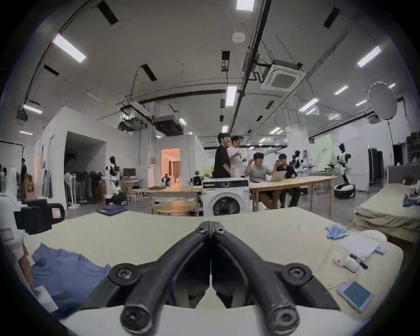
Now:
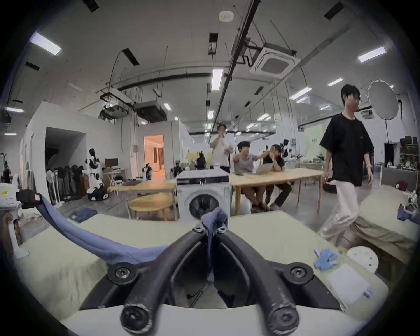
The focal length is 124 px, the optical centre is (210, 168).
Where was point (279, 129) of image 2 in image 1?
[291, 142]
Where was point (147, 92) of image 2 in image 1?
[164, 107]
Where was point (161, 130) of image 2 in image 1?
[178, 143]
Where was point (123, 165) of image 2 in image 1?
[140, 176]
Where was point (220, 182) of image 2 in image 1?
[240, 185]
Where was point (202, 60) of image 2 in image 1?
[216, 77]
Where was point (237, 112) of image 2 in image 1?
[250, 126]
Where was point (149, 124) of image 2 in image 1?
[166, 138]
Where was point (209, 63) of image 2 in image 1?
[222, 80]
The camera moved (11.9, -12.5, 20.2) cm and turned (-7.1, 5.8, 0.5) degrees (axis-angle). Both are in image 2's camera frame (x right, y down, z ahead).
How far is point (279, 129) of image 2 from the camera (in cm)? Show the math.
In image 1: (291, 142)
Lens distortion: too large to triangulate
Depth ≈ 574.9 cm
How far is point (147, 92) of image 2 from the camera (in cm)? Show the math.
In image 1: (164, 107)
Lens distortion: too large to triangulate
Depth ≈ 592.4 cm
